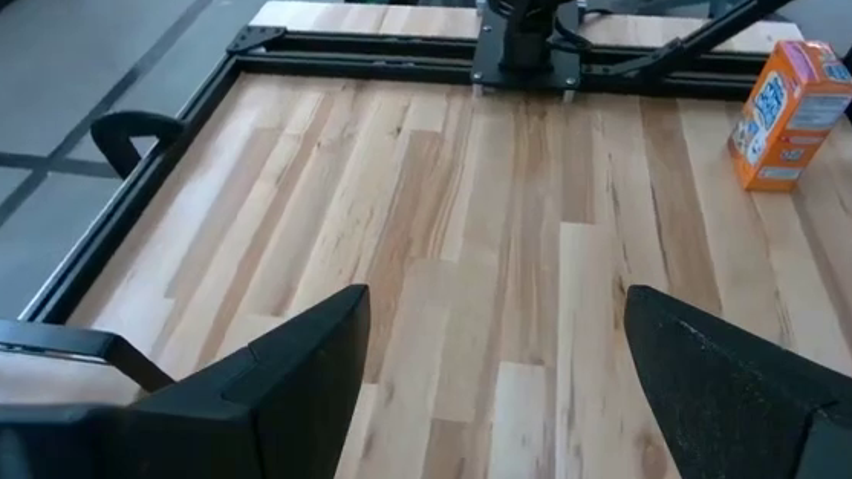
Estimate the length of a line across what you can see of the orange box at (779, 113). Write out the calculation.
True span ≈ 7.7 cm
Edges: (750, 96), (823, 138)
Span in pixels = √((823 - 750)² + (138 - 96)²) = 84 px
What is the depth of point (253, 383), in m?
0.06
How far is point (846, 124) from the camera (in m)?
0.54
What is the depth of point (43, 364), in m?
0.23
